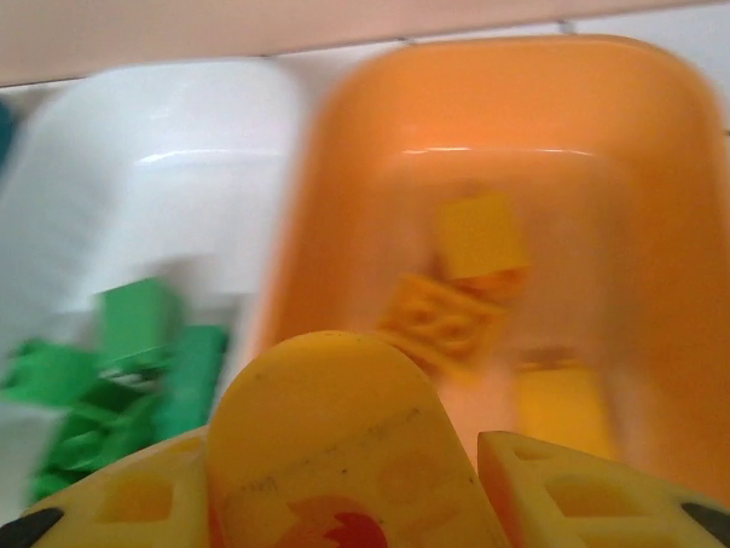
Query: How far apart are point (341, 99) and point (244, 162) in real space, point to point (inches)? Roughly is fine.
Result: Somewhere around 4 in.
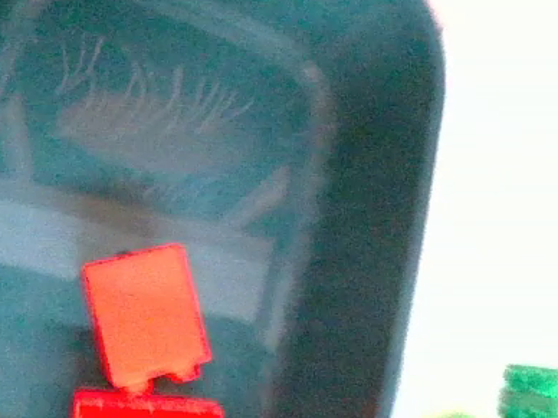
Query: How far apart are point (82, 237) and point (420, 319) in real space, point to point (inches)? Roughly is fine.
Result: Somewhere around 6 in.
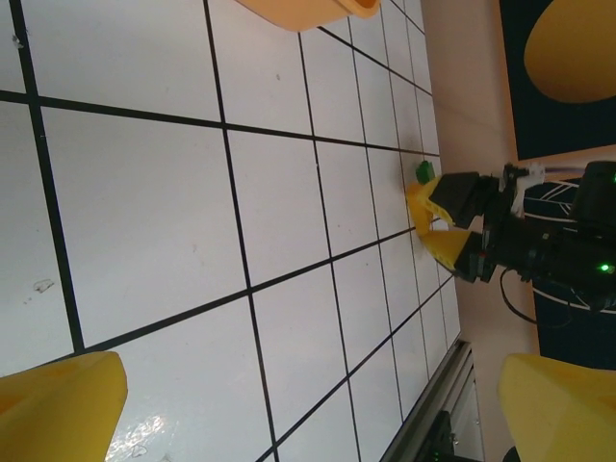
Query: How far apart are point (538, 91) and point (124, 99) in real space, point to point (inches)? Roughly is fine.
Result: Somewhere around 25 in.
